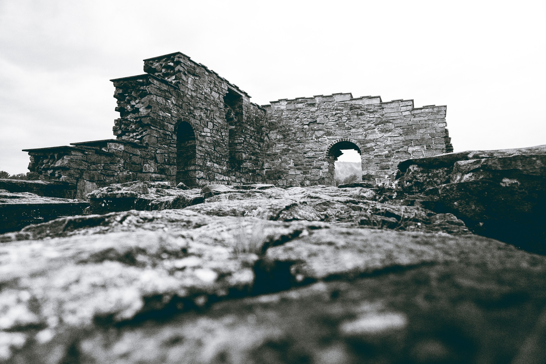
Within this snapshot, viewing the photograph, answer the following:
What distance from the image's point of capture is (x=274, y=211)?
193cm

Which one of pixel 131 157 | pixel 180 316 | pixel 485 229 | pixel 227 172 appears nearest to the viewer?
pixel 180 316

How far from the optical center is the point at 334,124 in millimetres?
10570

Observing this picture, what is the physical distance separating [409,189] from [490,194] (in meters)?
0.74

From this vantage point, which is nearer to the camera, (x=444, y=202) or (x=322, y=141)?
(x=444, y=202)

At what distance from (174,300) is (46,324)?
12.2 inches

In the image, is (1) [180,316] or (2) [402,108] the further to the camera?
(2) [402,108]

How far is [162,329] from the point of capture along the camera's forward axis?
0.67 metres

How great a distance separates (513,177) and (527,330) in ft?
7.12

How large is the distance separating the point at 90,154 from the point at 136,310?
561cm

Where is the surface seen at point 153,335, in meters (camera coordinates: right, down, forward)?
(-0.27, 0.35, 0.65)

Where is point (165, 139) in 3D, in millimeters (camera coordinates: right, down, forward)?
(-2662, -1051, 7012)

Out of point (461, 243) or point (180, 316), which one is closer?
point (180, 316)

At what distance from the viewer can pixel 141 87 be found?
6.68 m

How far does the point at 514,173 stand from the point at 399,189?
956 millimetres

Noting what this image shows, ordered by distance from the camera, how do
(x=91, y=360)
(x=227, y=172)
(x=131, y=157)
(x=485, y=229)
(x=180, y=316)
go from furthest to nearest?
(x=227, y=172), (x=131, y=157), (x=485, y=229), (x=180, y=316), (x=91, y=360)

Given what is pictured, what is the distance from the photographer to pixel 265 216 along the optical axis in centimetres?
162

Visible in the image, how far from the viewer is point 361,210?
7.34 ft

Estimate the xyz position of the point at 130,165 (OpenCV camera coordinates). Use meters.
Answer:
(-3.05, -0.36, 6.05)

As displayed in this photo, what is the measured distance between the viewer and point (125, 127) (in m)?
6.77

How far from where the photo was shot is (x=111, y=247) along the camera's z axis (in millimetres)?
922

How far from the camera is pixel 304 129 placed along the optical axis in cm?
1090

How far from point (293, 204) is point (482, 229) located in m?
1.48
